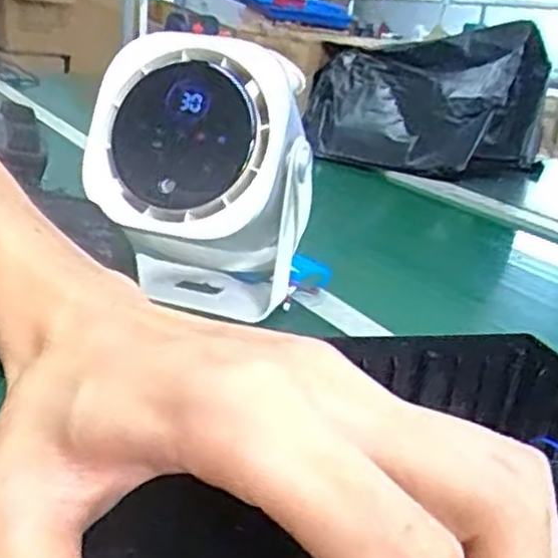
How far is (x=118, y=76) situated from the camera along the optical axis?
56.6 centimetres

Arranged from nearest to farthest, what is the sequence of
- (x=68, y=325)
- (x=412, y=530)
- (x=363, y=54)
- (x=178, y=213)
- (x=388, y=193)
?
(x=412, y=530) → (x=68, y=325) → (x=178, y=213) → (x=388, y=193) → (x=363, y=54)

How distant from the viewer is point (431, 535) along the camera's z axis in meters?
0.12

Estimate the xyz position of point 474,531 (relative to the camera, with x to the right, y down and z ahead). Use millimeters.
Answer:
(35, 46, 136)

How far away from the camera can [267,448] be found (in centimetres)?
13.2

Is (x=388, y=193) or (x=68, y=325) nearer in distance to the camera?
(x=68, y=325)

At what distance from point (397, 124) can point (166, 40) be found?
2.484 feet

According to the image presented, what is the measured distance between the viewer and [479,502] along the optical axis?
13.6 cm

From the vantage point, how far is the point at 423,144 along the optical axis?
4.120 feet

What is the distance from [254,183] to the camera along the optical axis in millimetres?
518

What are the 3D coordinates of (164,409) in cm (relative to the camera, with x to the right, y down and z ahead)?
(-2.2, 2.5, 14.5)

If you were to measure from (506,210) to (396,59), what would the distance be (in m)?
0.41

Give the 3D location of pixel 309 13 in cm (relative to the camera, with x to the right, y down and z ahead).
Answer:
(7.4, -64.5, 185.6)

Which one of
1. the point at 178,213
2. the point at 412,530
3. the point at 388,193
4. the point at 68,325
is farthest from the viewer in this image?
the point at 388,193

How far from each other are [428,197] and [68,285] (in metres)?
0.95

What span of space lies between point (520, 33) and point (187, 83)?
853 millimetres

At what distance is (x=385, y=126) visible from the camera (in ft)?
4.17

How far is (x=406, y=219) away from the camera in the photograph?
115.2 centimetres

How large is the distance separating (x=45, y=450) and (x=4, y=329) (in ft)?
0.18

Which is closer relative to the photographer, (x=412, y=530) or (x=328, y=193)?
(x=412, y=530)

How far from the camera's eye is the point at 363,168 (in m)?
1.23

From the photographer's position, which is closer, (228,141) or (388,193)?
(228,141)

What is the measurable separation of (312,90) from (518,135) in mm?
381
